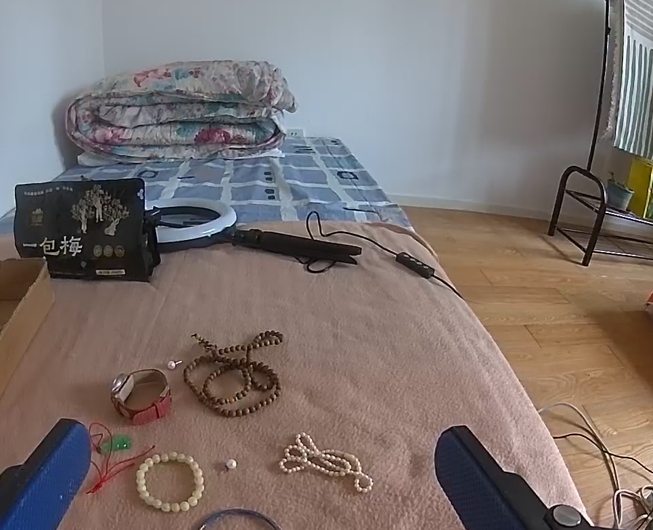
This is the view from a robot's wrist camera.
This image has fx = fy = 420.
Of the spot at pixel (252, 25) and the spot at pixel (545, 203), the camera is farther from the spot at pixel (545, 203).
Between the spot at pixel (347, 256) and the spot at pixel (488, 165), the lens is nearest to the spot at pixel (347, 256).
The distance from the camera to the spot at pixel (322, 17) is 154 centimetres.
